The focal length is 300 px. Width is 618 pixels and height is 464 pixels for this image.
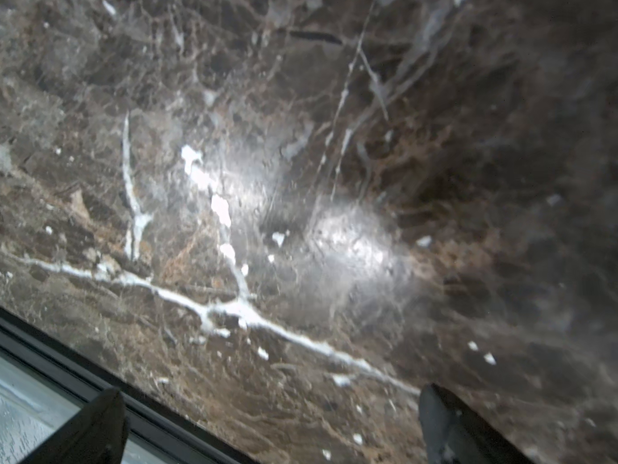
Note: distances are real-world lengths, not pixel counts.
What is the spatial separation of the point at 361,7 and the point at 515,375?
13.9 cm

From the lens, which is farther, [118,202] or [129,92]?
[118,202]

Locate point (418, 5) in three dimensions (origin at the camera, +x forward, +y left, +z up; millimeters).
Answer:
(89, -31, 61)

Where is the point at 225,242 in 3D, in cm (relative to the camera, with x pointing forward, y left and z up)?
(13.7, 4.0, -0.5)

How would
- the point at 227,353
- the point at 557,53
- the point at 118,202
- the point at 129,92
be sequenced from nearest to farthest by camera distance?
the point at 557,53, the point at 129,92, the point at 118,202, the point at 227,353

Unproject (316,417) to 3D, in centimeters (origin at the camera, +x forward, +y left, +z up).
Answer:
(17.1, -0.3, -9.6)

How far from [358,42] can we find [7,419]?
47.0 centimetres

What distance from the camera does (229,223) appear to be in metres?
0.133

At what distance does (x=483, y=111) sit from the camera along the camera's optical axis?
0.097 meters

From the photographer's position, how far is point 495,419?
0.469 ft

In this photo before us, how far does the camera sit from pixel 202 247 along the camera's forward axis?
0.142 m

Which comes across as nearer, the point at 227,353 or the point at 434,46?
the point at 434,46

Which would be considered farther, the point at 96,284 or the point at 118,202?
the point at 96,284

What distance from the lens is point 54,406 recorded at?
0.811 feet

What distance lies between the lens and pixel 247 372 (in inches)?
6.69

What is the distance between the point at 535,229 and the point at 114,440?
14.3cm

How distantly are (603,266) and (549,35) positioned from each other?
69mm

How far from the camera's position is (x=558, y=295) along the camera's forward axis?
4.53 inches

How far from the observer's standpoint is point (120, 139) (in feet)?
0.418

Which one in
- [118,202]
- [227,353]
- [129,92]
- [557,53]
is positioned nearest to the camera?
[557,53]

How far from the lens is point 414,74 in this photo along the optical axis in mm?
96

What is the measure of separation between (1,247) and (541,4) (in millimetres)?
295
